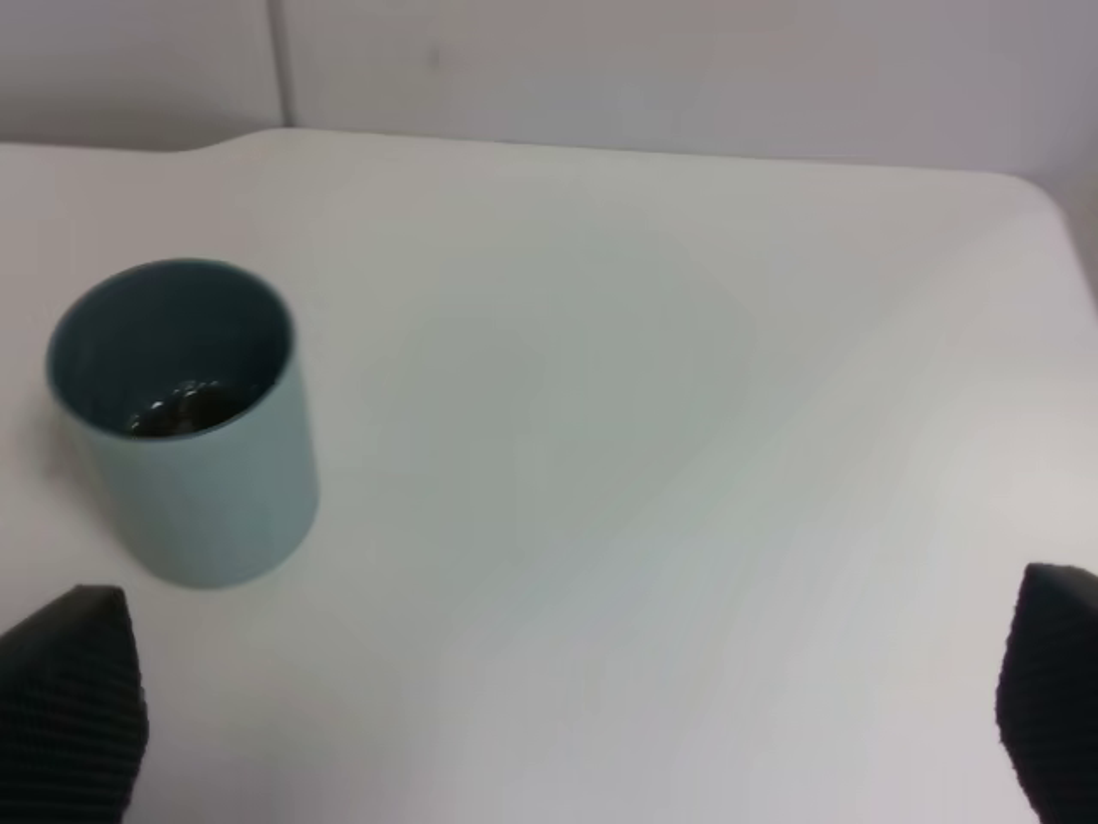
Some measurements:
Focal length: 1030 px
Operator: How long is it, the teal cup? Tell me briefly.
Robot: About 11.1 cm, I think.
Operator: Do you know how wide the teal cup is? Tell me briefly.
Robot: That'd be about 6.8 cm.
